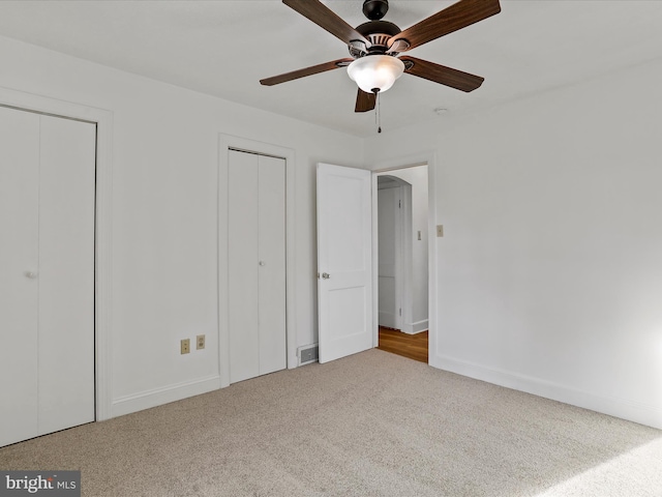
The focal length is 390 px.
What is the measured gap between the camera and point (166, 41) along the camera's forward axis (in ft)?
7.61

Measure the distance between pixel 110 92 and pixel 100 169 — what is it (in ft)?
1.78

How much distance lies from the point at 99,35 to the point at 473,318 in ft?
11.3

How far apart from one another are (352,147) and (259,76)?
1757mm

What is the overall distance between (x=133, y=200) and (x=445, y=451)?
8.64 ft

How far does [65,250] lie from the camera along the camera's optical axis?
2543 millimetres

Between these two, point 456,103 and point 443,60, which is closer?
point 443,60

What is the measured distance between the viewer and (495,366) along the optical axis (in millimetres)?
3336

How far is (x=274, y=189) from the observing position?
366cm

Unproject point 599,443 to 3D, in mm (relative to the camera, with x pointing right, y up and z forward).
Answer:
(1601, -1163, 2320)

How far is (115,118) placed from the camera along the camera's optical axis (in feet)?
8.95

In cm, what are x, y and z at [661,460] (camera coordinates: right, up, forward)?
(183, -117, 215)

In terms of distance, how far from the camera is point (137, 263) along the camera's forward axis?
282 centimetres

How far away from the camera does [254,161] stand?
3518 millimetres

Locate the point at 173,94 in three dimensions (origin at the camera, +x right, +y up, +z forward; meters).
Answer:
(-1.21, 1.18, 2.99)

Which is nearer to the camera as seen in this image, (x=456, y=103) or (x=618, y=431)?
(x=618, y=431)

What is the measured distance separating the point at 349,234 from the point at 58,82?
8.90ft

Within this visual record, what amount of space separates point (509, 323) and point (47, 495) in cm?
322

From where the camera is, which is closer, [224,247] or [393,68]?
[393,68]

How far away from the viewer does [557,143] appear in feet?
9.75

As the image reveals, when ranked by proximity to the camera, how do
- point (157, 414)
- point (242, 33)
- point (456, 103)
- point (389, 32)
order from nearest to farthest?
point (389, 32), point (242, 33), point (157, 414), point (456, 103)

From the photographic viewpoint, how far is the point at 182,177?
9.96 feet

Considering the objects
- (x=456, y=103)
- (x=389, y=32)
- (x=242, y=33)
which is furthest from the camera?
(x=456, y=103)
